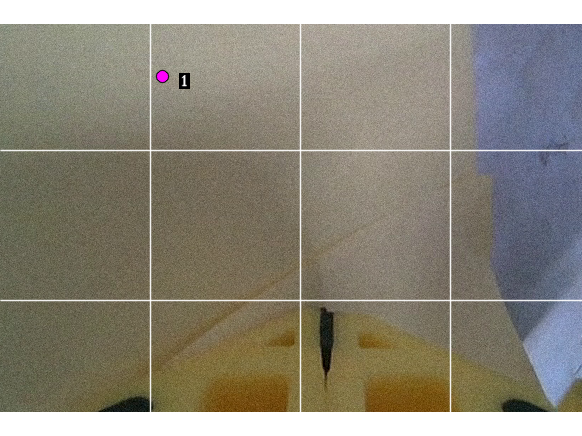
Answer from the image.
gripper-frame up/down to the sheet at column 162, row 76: up: 4.7 centimeters
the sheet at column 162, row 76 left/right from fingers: left: 2.2 centimeters
